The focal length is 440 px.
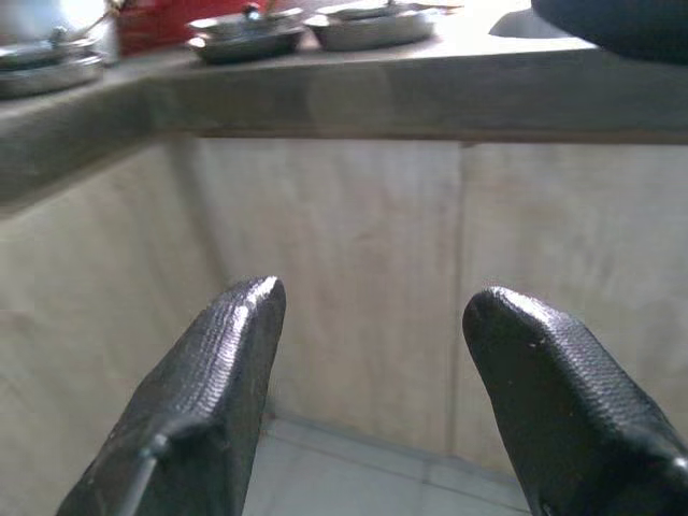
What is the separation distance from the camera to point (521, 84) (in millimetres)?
451

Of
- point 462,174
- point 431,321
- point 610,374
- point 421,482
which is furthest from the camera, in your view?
point 421,482

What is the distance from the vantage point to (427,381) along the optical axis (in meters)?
0.80

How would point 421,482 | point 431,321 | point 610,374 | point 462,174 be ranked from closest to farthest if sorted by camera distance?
1. point 610,374
2. point 462,174
3. point 431,321
4. point 421,482

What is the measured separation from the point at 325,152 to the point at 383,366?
0.42m

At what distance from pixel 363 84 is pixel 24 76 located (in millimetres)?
430

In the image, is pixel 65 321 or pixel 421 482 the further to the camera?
pixel 421 482

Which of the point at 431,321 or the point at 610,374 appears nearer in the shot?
the point at 610,374

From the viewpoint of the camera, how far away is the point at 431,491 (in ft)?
2.84

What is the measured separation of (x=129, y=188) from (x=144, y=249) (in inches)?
3.77

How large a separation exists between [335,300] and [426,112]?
1.207 ft

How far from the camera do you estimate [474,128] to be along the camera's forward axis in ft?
1.62

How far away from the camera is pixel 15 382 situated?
1.679 ft

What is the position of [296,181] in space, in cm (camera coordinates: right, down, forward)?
(-7.6, -11.0, 63.8)

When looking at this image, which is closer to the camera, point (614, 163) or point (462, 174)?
point (614, 163)

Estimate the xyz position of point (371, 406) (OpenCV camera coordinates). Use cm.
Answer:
(4.8, 30.9, 90.3)

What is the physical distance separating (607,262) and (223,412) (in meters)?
0.59

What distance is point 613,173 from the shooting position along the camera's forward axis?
0.48 meters

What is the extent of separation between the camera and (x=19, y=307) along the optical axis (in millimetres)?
507

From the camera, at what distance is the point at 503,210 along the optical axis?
0.55 meters

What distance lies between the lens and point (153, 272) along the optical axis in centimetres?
68.8

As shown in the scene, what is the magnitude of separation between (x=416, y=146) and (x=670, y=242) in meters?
0.31

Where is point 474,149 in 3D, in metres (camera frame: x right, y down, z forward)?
(0.149, -0.127, 0.518)
